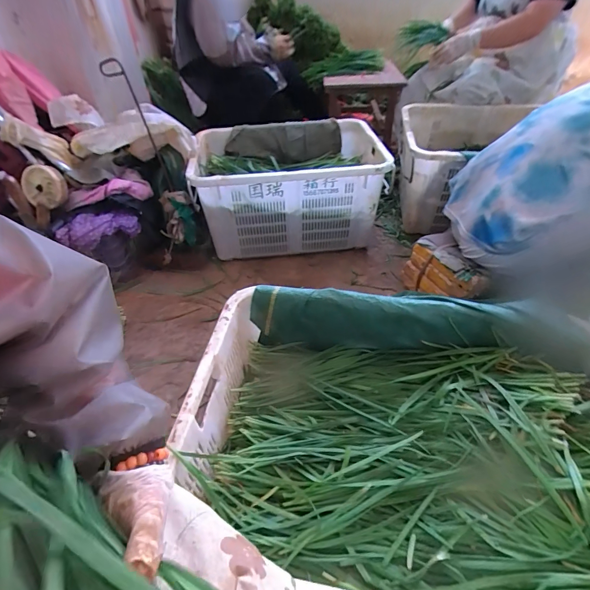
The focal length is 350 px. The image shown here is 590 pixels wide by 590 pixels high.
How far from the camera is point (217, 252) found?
1285 millimetres

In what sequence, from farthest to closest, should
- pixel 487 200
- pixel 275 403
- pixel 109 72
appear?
1. pixel 109 72
2. pixel 487 200
3. pixel 275 403

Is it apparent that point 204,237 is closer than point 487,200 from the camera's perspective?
No

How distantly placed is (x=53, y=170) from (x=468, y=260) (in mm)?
1197

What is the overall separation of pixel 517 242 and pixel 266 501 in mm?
802

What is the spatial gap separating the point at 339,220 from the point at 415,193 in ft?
1.014

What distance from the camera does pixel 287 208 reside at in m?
1.157

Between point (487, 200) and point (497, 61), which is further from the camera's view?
point (497, 61)

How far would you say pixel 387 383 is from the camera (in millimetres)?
648

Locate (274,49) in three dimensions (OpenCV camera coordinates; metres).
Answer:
(-0.080, -0.944, 1.338)

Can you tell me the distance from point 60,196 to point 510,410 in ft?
3.951

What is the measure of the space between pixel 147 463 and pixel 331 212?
1029 mm

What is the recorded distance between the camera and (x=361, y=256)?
1.330 meters

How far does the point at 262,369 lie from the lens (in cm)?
72.3

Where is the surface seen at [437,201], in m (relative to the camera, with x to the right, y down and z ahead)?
(0.516, -0.337, 1.260)

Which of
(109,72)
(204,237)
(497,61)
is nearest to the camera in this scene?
(109,72)

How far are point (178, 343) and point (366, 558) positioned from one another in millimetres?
741

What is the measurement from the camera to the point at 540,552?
0.441m

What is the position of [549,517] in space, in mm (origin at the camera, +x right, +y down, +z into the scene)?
(333, 291, 456)

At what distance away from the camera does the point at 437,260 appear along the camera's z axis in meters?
0.995

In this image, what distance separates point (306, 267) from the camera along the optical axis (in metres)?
1.280

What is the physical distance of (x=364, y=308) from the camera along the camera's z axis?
26.37 inches

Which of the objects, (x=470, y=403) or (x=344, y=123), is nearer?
(x=470, y=403)
